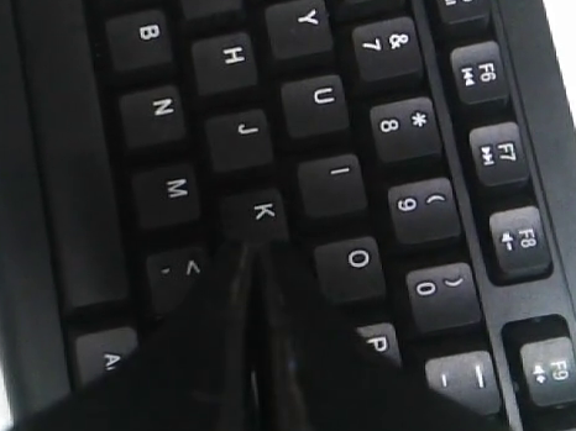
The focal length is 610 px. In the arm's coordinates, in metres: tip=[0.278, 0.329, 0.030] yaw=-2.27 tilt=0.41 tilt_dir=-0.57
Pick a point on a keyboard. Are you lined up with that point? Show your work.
Keyboard: at (200, 61)
Spot straight below the gripper: (256, 300)
Gap right in the picture ~ -0.014 m
Gap up in the picture ~ 0.054 m
Picture right, in the arm's axes = (cos(yaw), sin(yaw)) = (cos(-2.27), sin(-2.27)) = (-0.644, -0.765)
Picture up, in the arm's axes = (-sin(yaw), cos(yaw)) = (0.765, -0.644)
Move = gap right * picture right + gap up * picture up = -0.014 * (-0.644, -0.765) + 0.054 * (0.765, -0.644) = (0.050, -0.024) m
Goal = tip + move = (0.278, 0.329) + (0.050, -0.024) = (0.328, 0.305) m
Distance to move = sqrt(0.050**2 + (-0.024)**2) = 0.055 m
Lined up (within 0.02 m)? 0.055 >= 0.02, so no
